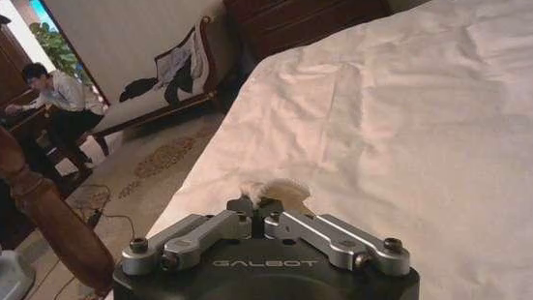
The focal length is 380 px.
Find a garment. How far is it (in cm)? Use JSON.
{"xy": [69, 94], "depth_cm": 367.2}
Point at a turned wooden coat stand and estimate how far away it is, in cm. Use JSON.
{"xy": [79, 249], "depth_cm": 87.9}
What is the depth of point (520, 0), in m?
1.072
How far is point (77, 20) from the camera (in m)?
4.315
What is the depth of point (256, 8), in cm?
310.0
